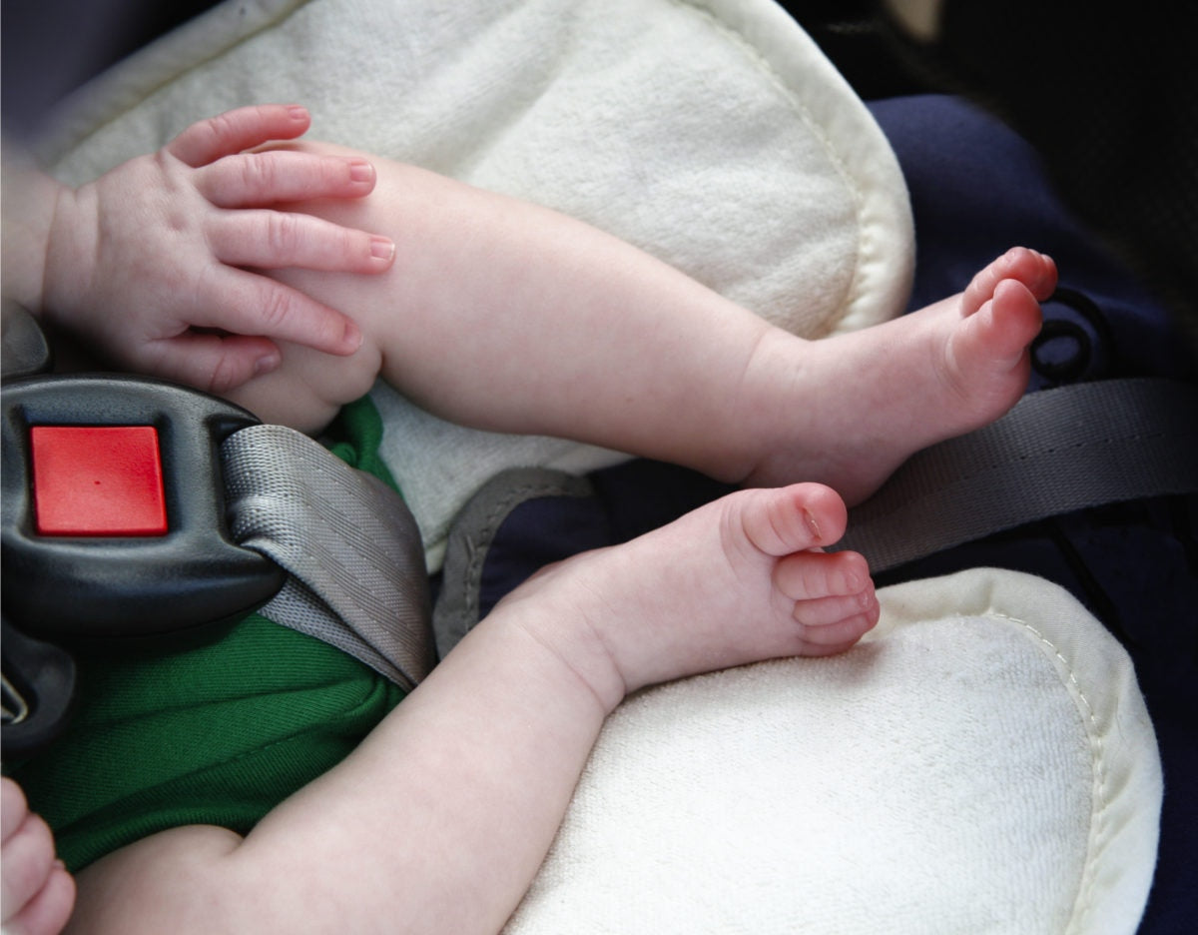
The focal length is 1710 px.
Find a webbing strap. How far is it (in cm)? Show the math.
Location: (333, 547)
Edges: (242, 431), (426, 672)
Size in the image = sqrt((426 - 242)**2 + (672 - 431)**2) = 303 px
Real size ~ 7.0 cm
Distance = focal length * real size / size in the image = 1710 * 7.0 / 303 = 39.5 cm
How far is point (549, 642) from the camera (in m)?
0.397
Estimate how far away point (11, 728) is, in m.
0.337
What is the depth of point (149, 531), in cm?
36.2
